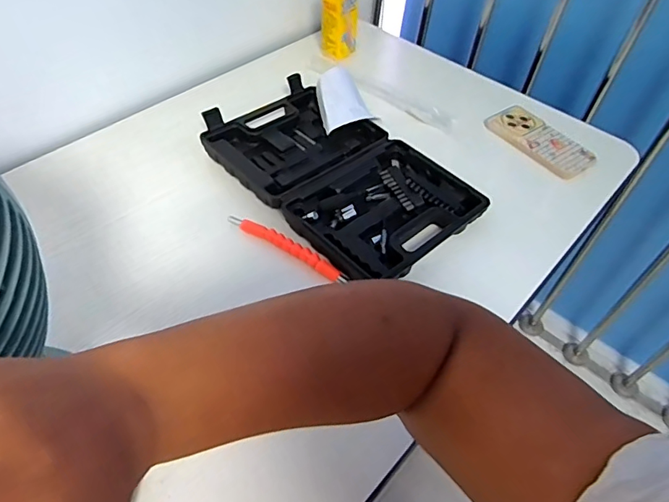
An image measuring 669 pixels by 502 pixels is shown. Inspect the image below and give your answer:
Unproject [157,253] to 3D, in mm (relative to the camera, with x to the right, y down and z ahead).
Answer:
(-204, 2, 566)

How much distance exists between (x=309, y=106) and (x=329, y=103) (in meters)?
0.07

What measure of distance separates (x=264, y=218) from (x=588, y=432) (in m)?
0.43

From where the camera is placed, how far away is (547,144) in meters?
0.74

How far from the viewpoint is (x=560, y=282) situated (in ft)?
4.12

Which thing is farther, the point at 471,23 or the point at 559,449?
the point at 471,23

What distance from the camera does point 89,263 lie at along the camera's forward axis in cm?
54.6

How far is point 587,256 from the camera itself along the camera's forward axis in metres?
1.21

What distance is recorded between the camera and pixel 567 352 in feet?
4.12

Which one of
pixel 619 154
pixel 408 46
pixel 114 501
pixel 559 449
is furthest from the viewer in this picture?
pixel 408 46

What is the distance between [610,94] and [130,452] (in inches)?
39.39

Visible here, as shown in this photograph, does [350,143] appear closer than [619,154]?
Yes

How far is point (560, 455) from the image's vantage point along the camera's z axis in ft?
0.80

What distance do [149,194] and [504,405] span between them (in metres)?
0.53

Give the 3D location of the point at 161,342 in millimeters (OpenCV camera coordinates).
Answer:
(-74, 39, 210)

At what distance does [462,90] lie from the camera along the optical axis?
94.4 centimetres

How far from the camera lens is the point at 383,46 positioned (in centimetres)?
102.7

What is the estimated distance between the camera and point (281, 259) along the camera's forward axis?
567mm

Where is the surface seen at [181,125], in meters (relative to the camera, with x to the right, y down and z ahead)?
(-0.234, -0.192, 0.748)

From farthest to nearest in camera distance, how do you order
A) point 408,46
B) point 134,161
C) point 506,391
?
1. point 408,46
2. point 134,161
3. point 506,391

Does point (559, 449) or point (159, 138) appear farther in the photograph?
point (159, 138)

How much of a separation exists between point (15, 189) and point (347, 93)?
46.3 centimetres

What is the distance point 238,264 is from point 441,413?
1.111 ft
